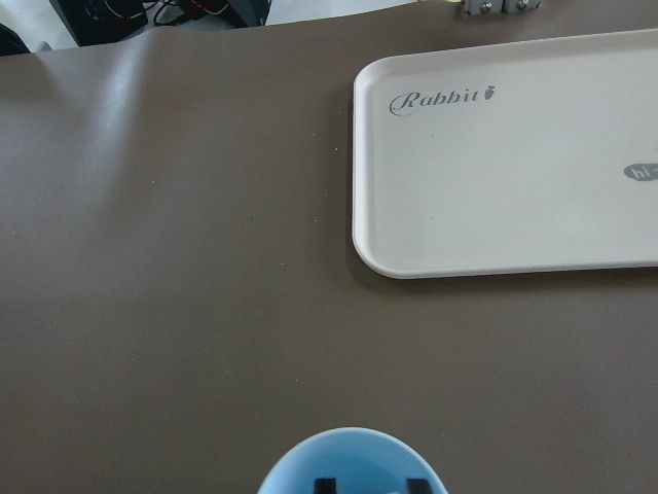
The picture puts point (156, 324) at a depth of 32.4 centimetres.
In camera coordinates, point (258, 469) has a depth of 26.3 centimetres.
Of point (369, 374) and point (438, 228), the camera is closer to point (369, 374).
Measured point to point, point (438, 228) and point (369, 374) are 11.2 centimetres apart.
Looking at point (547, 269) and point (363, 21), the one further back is point (363, 21).
